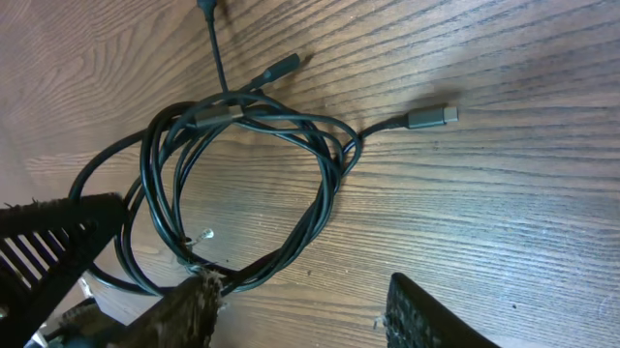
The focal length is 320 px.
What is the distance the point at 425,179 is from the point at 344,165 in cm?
5.9

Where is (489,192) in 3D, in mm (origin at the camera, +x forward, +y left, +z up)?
(189, -110, -12)

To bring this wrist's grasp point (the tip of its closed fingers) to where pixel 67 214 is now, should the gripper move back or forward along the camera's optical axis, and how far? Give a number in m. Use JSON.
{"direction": "forward", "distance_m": 0.056}

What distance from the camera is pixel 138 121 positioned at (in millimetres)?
373

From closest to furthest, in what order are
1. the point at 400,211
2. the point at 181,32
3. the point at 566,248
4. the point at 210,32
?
the point at 566,248, the point at 400,211, the point at 210,32, the point at 181,32

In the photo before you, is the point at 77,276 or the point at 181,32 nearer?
the point at 77,276

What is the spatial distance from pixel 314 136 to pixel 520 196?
13.1cm

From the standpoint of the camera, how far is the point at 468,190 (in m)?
0.196

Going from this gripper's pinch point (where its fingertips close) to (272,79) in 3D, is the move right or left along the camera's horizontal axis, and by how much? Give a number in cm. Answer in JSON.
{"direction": "left", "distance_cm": 2.5}

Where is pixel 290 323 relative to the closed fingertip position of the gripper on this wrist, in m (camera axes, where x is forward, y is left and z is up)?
(0.265, 0.020, -0.139)

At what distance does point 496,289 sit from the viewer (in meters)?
0.210

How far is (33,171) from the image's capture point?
0.690 meters

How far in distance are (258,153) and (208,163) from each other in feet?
0.247

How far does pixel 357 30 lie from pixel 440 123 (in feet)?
0.251

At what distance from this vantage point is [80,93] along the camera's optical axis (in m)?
0.427

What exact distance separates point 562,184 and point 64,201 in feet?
0.842

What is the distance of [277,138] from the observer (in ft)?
0.867

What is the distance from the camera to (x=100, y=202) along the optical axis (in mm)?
161

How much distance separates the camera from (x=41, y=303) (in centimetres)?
14.1

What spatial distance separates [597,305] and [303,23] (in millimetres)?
249

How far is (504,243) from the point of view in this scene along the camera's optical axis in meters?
0.195

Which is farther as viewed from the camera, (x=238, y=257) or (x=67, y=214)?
(x=238, y=257)

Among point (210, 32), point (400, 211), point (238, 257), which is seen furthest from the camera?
point (238, 257)

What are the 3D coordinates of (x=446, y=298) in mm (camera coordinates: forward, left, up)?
(233, -104, -94)

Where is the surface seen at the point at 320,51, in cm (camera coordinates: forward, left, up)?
(21.4, -0.9, 8.2)

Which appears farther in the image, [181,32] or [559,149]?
[181,32]

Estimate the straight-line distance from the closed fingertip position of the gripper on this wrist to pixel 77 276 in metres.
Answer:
0.128
